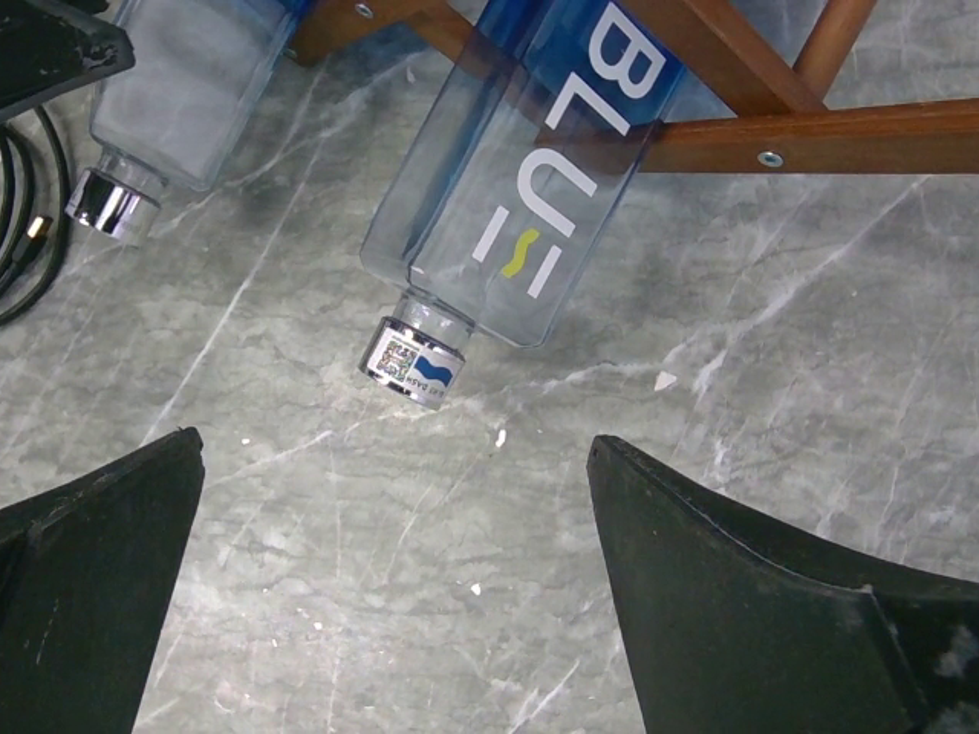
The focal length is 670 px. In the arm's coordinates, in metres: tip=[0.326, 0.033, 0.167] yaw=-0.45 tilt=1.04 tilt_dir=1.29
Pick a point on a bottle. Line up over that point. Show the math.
Bottle: pixel (546, 113)
Going straight down, the gripper lands at: (507, 455)
Offset right in the picture ≈ 0.031 m
Offset up in the picture ≈ 0.106 m
Picture right, in the arm's axes = (cos(yaw), sin(yaw)) = (cos(-0.45), sin(-0.45)) = (0.900, -0.435)
Picture up, in the arm's axes = (-sin(yaw), cos(yaw)) = (0.435, 0.900)
Move = offset right * picture right + offset up * picture up = 0.031 * (0.900, -0.435) + 0.106 * (0.435, 0.900) = (0.074, 0.082) m
Target = tip + move = (0.326, 0.033) + (0.074, 0.082) = (0.400, 0.115) m
Length of the move = sqrt(0.074^2 + 0.082^2) = 0.110 m
Lined up to begin with (within 0.02 m)? 0.110 >= 0.02, so no
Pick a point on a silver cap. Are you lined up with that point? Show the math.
Silver cap: pixel (110, 207)
Going straight down, the gripper lands at: (507, 455)
Offset right in the picture ≈ -0.152 m
Offset up in the picture ≈ 0.102 m
Picture right, in the arm's axes = (cos(yaw), sin(yaw)) = (cos(-0.45), sin(-0.45)) = (0.900, -0.435)
Picture up, in the arm's axes = (-sin(yaw), cos(yaw)) = (0.435, 0.900)
Move = offset right * picture right + offset up * picture up = -0.152 * (0.900, -0.435) + 0.102 * (0.435, 0.900) = (-0.092, 0.158) m
Target = tip + move = (0.326, 0.033) + (-0.092, 0.158) = (0.234, 0.191) m
Length of the move = sqrt((-0.092)^2 + 0.158^2) = 0.183 m
Lined up (within 0.02 m)? 0.183 >= 0.02, so no
